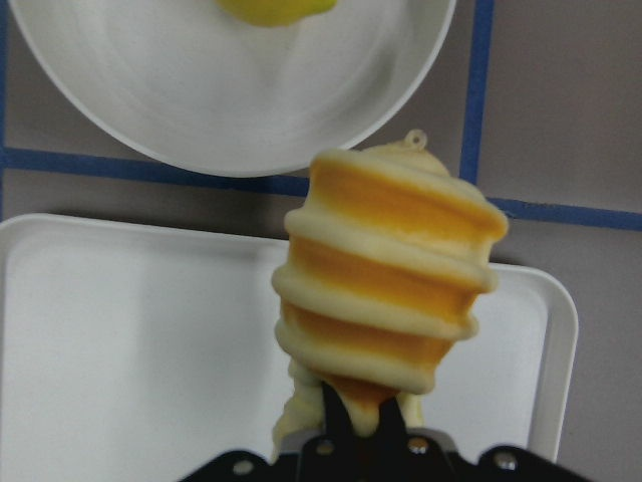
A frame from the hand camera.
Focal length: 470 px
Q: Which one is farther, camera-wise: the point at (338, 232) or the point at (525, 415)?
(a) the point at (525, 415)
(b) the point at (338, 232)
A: (a) the point at (525, 415)
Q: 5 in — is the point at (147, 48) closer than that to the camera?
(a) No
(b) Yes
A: (a) No
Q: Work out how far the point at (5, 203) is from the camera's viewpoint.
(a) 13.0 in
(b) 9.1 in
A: (b) 9.1 in
